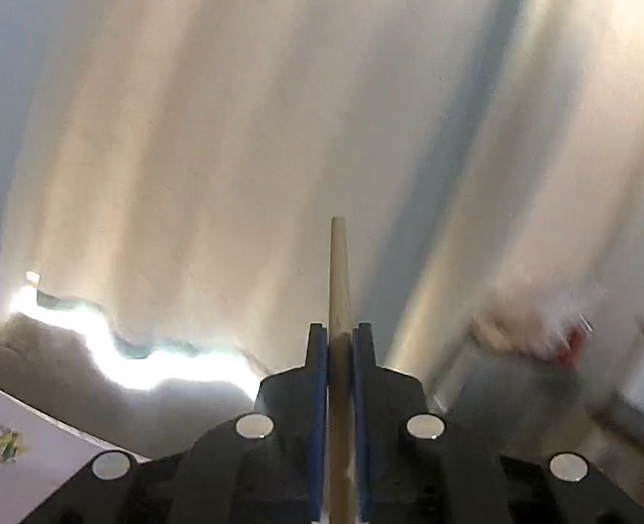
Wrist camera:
So which is further, the spot at pixel [370, 389] or the spot at pixel [131, 365]? Format: JSON

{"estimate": "spot at pixel [131, 365]"}

So which is further, the spot at pixel [429, 74] or the spot at pixel [31, 53]? Format: JSON

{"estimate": "spot at pixel [429, 74]"}

So which is further, the spot at pixel [598, 400] or the spot at pixel [185, 93]? Format: JSON

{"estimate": "spot at pixel [598, 400]"}

So how far away from us is the spot at pixel [641, 7] in this picture (inches)? Format: JSON

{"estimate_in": 46.6}

What is the true 3D distance from the spot at pixel [641, 7] to the spot at pixel [598, 400] (inches)? Format: JSON

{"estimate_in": 57.4}

